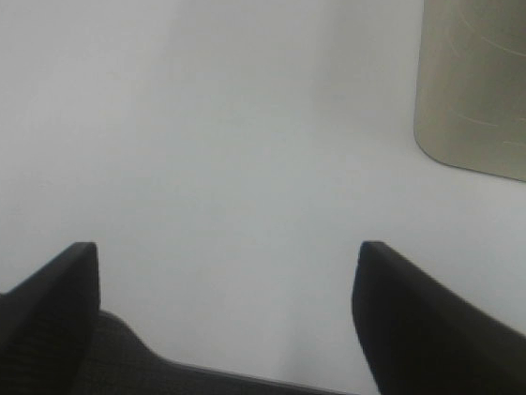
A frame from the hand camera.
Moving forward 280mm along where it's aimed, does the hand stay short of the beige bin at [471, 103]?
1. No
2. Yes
1
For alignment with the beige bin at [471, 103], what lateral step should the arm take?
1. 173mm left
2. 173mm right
2
